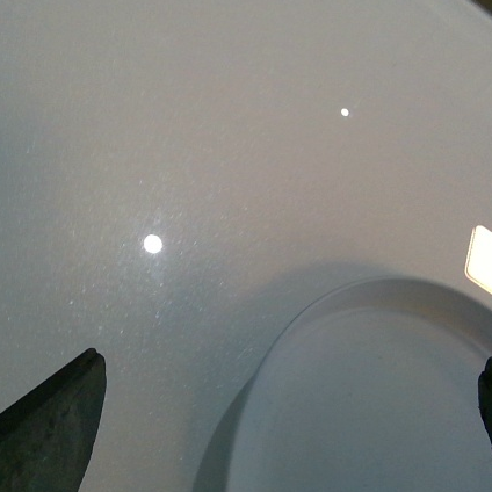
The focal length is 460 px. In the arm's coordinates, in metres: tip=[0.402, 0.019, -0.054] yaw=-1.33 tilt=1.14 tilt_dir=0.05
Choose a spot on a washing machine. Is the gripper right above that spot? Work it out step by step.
Washing machine: at (244, 192)
Spot straight below the gripper: (157, 464)
Error right in the image ≈ 0.031 m
Error up in the image ≈ 0.153 m
Image right, in the arm's axes = (cos(yaw), sin(yaw)) = (cos(-1.33), sin(-1.33)) = (0.238, -0.971)
Image up, in the arm's axes = (-sin(yaw), cos(yaw)) = (0.971, 0.238)
Move = error right · image right + error up · image up = 0.031 · (0.238, -0.971) + 0.153 · (0.971, 0.238) = (0.156, 0.006) m
Target = tip + move = (0.402, 0.019) + (0.156, 0.006) = (0.558, 0.025) m
Distance to move = √(0.156² + 0.006²) = 0.156 m
Lined up (within 0.02 m)? 0.156 ≥ 0.02, so no
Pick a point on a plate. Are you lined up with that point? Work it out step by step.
Plate: at (360, 443)
Spot straight below the gripper: (157, 464)
Error right in the image ≈ 0.096 m
Error up in the image ≈ 0.015 m
Image right, in the arm's axes = (cos(yaw), sin(yaw)) = (cos(-1.33), sin(-1.33)) = (0.238, -0.971)
Image up, in the arm's axes = (-sin(yaw), cos(yaw)) = (0.971, 0.238)
Move = error right · image right + error up · image up = 0.096 · (0.238, -0.971) + 0.015 · (0.971, 0.238) = (0.037, -0.090) m
Target = tip + move = (0.402, 0.019) + (0.037, -0.090) = (0.439, -0.071) m
Distance to move = √(0.037² + (-0.090)²) = 0.097 m
Lined up (within 0.02 m)? 0.097 ≥ 0.02, so no
